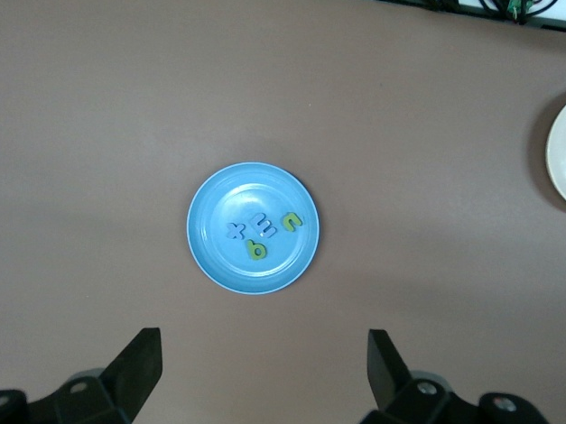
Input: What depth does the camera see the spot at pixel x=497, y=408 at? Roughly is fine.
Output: The estimated depth of the spot at pixel x=497, y=408 from the camera is 9 cm.
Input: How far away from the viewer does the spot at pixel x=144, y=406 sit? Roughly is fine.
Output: Measured from the camera, the spot at pixel x=144, y=406 is 58 cm away.
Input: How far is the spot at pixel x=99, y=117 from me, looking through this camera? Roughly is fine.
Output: Relative to the camera, the spot at pixel x=99, y=117 sits at a depth of 55 cm.
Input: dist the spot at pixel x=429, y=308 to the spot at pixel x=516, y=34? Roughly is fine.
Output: Between the spot at pixel x=429, y=308 and the spot at pixel x=516, y=34, the distance is 42 cm.
